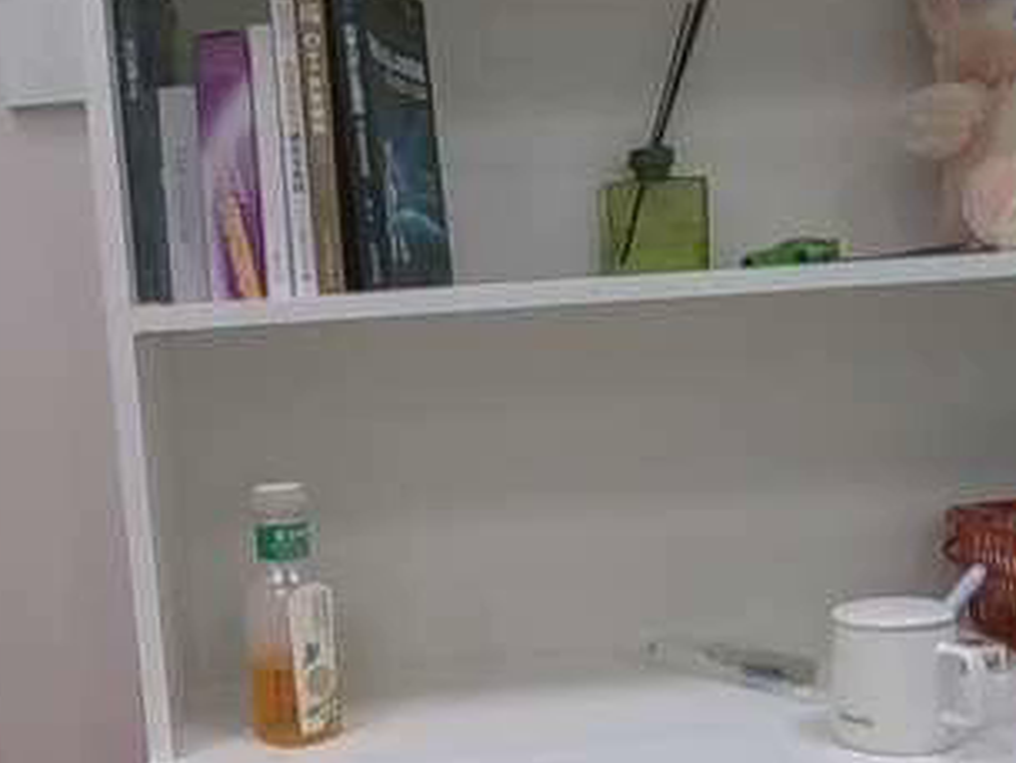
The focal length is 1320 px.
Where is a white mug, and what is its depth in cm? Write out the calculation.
Pixel: (911, 684)
Opposite edges: (831, 676), (987, 676)
Apparent size = 987 - 831 = 156 px
Physical size ≈ 10.3 cm
Distance = focal length * physical size / apparent size = 1320 * 10.3 / 156 = 87.2 cm
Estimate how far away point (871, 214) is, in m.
1.211
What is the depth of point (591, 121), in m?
1.184
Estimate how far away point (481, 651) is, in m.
1.254
